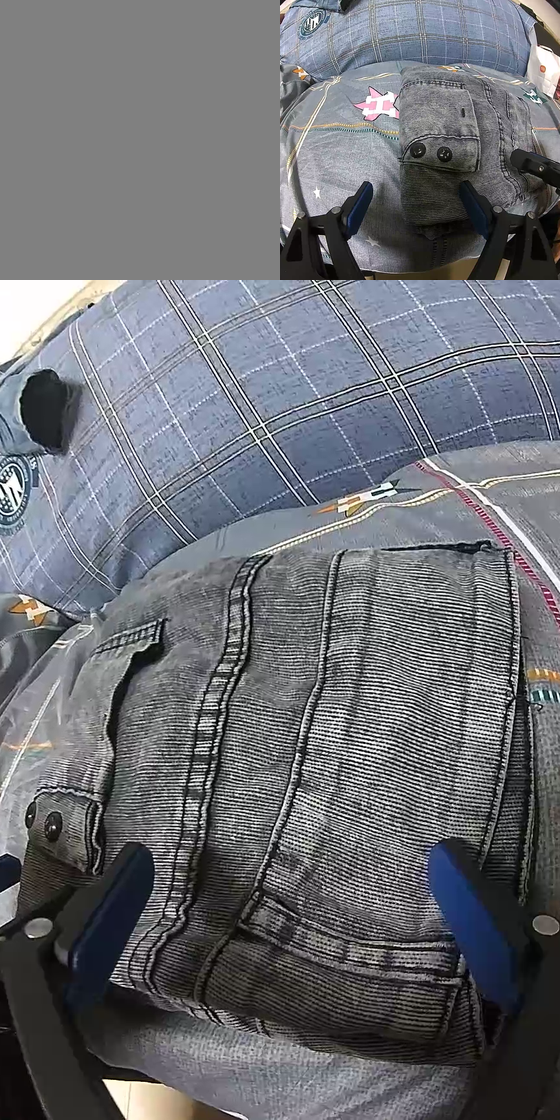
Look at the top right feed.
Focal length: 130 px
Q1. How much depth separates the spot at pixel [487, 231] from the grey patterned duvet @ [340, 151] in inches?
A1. Roughly 4.2 in

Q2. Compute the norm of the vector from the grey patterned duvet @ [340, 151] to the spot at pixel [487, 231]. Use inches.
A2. Roughly 7.3 in

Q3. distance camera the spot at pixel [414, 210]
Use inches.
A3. Roughly 3.7 in

